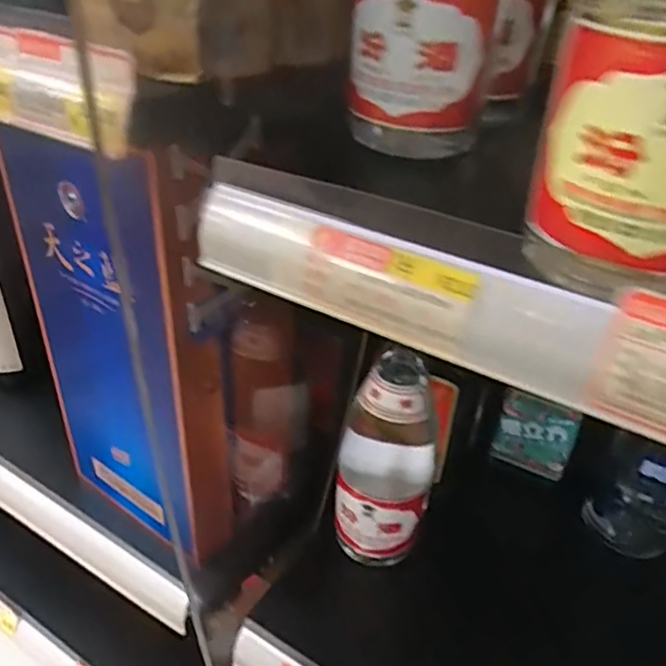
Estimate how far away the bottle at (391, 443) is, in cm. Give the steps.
Opposite edges: (397, 347), (376, 565)
Actual size ≈ 16.0 cm
Size in pixels = √((397 - 376)² + (565 - 347)²) = 219 px
Focal length ≈ 620 px
Distance = focal length · actual size / size in pixels = 620 · 16.0 / 219 = 45.3 cm
